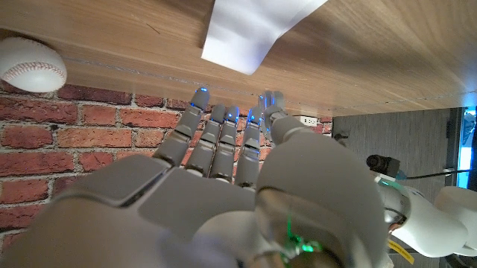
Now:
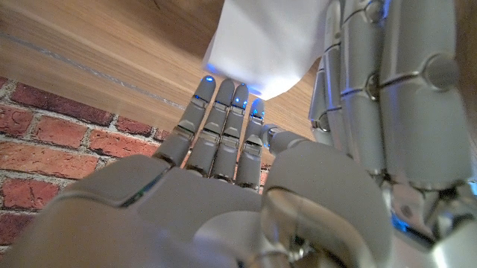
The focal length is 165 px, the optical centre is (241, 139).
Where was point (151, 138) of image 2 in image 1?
[165, 107]
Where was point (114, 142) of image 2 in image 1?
[138, 116]
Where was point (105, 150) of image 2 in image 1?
[134, 123]
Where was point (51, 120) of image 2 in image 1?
[90, 108]
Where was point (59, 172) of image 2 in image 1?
[109, 144]
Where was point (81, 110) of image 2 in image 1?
[107, 95]
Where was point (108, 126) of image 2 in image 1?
[130, 104]
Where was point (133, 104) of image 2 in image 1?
[147, 84]
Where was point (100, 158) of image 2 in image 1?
[132, 130]
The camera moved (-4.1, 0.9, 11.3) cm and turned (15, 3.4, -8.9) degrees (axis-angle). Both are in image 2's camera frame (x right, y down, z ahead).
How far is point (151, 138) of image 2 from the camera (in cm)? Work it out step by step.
Same point in image 1: (165, 107)
Lens distortion: small
With the camera's turn undone = (165, 107) rotated by (-15, -3.4, 8.9) degrees = (158, 138)
Parallax in x = 158 − 151 = 7 px, too small to triangulate
Depth by eye ≈ 52.1 cm
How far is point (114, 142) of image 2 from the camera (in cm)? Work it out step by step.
Same point in image 1: (138, 116)
Lens distortion: small
With the camera's turn undone = (138, 116) rotated by (-15, -3.4, 8.9) degrees = (127, 142)
Parallax in x = 127 − 114 = 13 px
Pixels from centre = 127 − 241 = -114 px
Depth = (focal length × move right − pixels from centre × move ahead) / parallax = (165 × (-4.1) − (-114) × 11.3) / 13 = (-676.5 − (-1288.2)) / 13 = 611.7 / 13 = 47.1 cm
